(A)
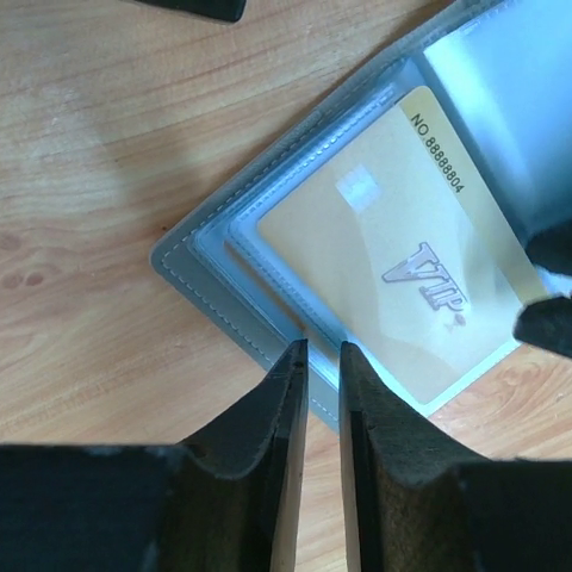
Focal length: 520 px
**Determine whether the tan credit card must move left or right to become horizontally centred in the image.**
left

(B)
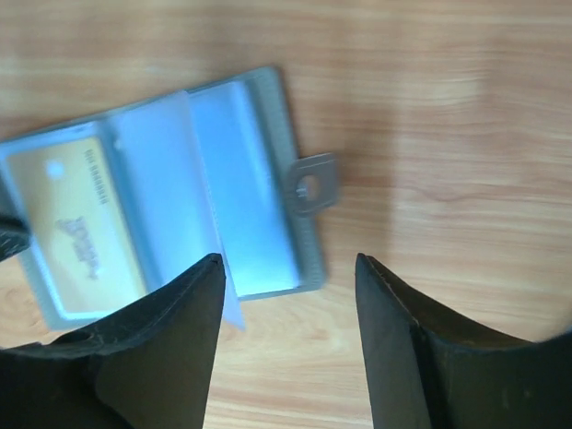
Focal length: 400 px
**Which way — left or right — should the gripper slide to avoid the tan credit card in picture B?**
right

